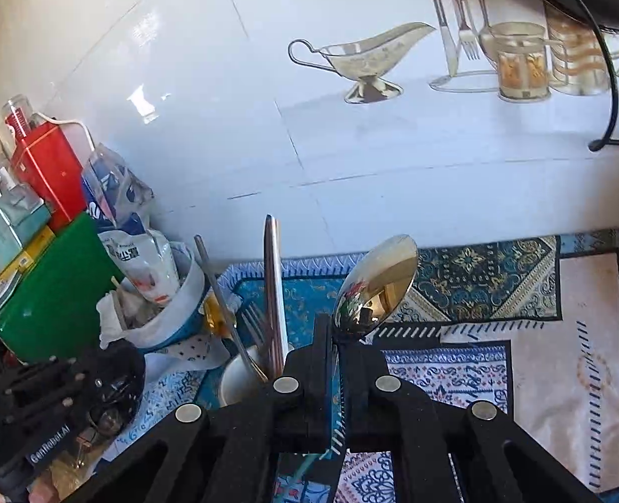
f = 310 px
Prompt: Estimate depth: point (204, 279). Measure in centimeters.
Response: approximately 49.1 centimeters

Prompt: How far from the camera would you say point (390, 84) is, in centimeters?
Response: approximately 24.4 centimeters

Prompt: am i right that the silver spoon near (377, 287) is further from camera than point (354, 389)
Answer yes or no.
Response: yes

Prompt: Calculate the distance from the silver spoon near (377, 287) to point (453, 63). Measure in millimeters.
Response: approximately 228 millimeters

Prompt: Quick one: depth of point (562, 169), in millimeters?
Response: approximately 232 millimeters

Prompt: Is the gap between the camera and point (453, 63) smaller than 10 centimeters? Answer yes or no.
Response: no

